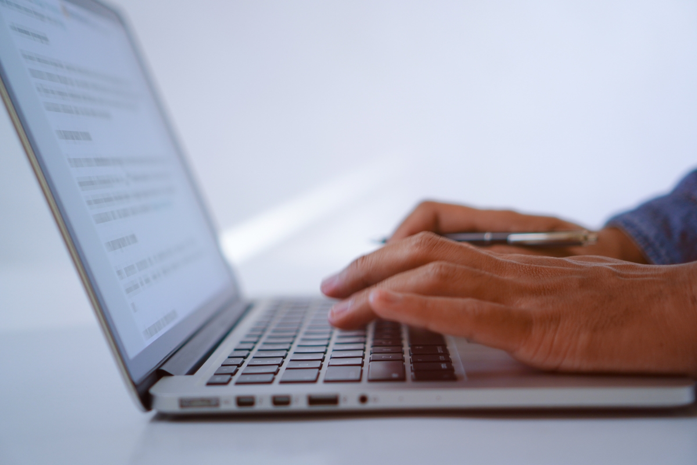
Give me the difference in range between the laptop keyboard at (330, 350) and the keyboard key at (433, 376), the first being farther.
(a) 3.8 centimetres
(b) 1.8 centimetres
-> (a) 3.8 centimetres
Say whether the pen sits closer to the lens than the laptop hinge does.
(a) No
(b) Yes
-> (a) No
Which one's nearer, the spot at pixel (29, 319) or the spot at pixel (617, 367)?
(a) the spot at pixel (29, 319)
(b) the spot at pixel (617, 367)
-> (b) the spot at pixel (617, 367)
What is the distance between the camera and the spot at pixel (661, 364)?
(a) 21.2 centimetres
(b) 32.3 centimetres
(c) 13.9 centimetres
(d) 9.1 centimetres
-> (a) 21.2 centimetres
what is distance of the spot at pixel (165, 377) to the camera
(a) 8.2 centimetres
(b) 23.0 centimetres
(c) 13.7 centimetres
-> (b) 23.0 centimetres
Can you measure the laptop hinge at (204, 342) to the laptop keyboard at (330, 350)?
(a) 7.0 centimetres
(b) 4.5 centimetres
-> (a) 7.0 centimetres
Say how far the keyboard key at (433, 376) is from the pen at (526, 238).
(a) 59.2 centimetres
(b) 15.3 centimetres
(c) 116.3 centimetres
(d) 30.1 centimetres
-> (b) 15.3 centimetres
